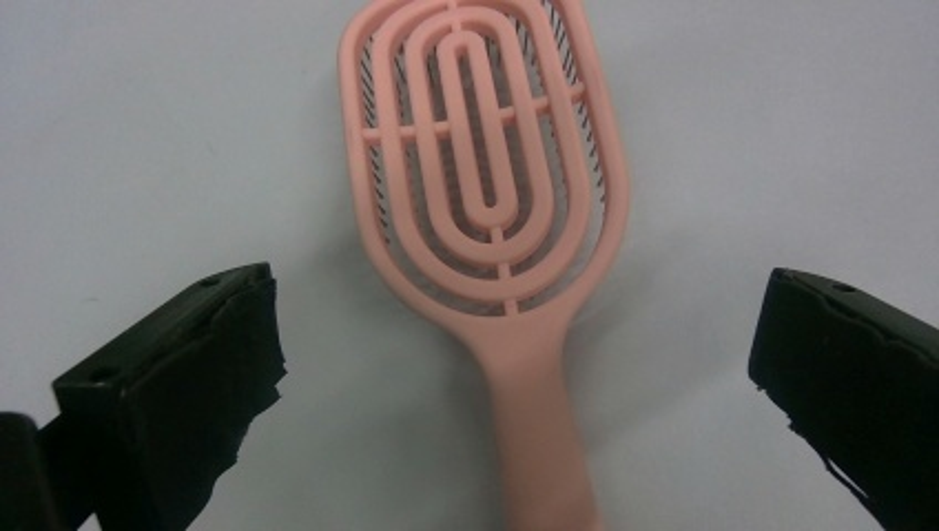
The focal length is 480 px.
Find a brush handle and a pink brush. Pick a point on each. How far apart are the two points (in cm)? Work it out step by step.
Brush handle: at (545, 479), depth: about 11.9 cm
Pink brush: at (488, 164), depth: about 13.3 cm
Difference across the image: about 8.2 cm
Depth difference = 13.3 - 11.9 = 1.4 cm
Straight-line distance = sqrt(difference across the image^2 + depth difference^2) = sqrt(8.2^2 + 1.4^2) = 8.3 cm
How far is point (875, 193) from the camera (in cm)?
14.8
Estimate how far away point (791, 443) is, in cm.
13.7
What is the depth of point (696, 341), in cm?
14.6
